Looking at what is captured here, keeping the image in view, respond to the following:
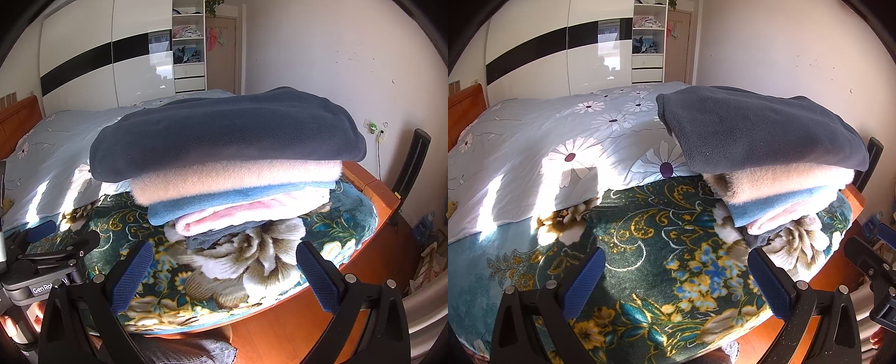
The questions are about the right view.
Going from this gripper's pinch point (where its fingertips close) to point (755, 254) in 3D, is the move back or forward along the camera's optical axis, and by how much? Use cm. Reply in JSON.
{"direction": "back", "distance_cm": 3.0}

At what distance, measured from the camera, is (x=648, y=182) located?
0.35m

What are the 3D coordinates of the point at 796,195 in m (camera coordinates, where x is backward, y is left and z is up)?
(-0.206, -0.177, 0.002)

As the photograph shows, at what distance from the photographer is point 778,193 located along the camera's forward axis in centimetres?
19.6

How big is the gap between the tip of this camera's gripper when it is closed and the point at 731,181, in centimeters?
9.3

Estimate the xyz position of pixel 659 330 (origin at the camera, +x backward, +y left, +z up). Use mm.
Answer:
(-170, 20, -170)

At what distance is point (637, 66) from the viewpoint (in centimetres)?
147.2

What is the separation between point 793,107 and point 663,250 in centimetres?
31.9

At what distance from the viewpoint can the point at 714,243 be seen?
0.866 ft

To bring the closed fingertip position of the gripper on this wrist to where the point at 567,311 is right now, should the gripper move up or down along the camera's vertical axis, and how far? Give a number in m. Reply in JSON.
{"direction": "down", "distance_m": 0.019}

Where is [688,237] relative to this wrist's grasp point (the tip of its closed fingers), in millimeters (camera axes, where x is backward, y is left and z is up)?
(-140, -22, -30)

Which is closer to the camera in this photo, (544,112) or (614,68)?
(544,112)

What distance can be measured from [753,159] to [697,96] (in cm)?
9.0

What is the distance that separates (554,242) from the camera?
0.793 ft

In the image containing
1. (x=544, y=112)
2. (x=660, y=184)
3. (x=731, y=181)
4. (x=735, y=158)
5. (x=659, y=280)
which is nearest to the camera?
(x=735, y=158)

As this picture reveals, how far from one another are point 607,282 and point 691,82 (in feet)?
12.50

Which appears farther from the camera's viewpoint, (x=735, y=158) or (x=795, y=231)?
(x=795, y=231)

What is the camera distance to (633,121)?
1.905 feet

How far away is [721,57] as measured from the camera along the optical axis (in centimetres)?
205.7

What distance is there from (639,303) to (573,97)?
4.845 feet

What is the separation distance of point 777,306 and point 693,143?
0.439 ft

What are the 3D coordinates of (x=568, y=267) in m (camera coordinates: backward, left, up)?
(-0.215, 0.165, -0.110)

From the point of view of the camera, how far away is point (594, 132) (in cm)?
51.2

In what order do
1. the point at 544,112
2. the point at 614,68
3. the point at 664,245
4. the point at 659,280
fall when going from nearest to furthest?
the point at 659,280
the point at 664,245
the point at 544,112
the point at 614,68

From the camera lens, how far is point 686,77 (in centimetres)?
306.4

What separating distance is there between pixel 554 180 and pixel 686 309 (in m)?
0.38

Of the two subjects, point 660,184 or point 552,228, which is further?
point 660,184
